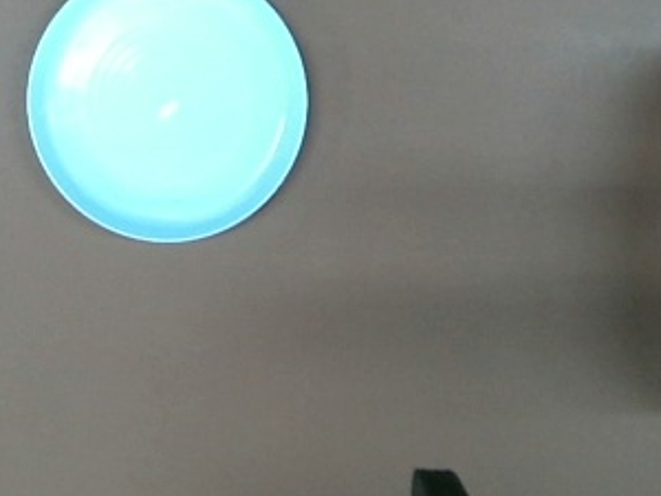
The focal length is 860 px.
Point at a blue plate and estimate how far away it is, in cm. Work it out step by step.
Position in the image: (168, 84)
Opposite edges: (27, 101), (307, 101)
Size in the image = 307 - 27 = 280 px
Physical size ≈ 18.7 cm
Depth = focal length * physical size / size in the image = 860 * 18.7 / 280 = 57.4 cm
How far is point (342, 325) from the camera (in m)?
0.598
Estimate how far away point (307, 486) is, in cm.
61.0
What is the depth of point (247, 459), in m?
0.608
